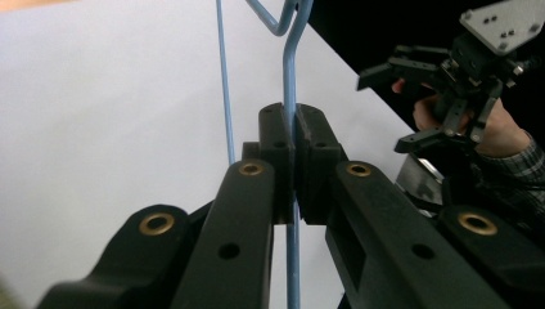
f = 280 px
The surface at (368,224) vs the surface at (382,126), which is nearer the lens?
The surface at (368,224)
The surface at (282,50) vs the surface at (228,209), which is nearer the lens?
The surface at (228,209)
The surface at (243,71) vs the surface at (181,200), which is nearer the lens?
The surface at (181,200)
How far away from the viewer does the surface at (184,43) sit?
Approx. 40.9 cm
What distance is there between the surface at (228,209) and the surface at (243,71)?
Approx. 40.5 cm
